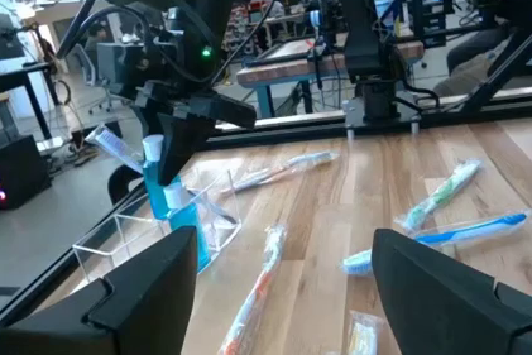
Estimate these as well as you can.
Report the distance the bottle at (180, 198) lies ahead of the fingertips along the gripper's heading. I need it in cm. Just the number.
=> 28.9
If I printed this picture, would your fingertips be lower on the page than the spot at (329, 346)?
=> no
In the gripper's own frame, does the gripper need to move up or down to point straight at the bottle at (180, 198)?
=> down
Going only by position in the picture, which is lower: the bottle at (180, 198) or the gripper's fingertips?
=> the gripper's fingertips
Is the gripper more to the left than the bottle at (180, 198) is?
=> no
